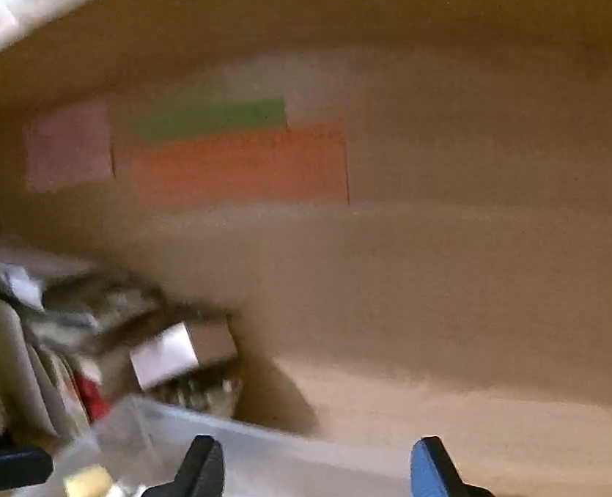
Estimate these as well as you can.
Which sits in front relative to the camera, the surface at (114, 360) or the surface at (113, 50)?
surface at (113, 50)

Looking at this photo, what's the depth of the surface at (436, 122), in m?
0.316

need distance the surface at (534, 88) to the surface at (77, 20)
(in m)
0.287

How much extra distance from the camera does the surface at (196, 309) have compared with the surface at (534, 88), in m?
0.128

How much distance lies between the surface at (282, 472) and the surface at (113, 50), point to point, in m?
0.311

Is the surface at (282, 472) nearer to the camera than the surface at (77, 20), or the other way round?
surface at (77, 20)

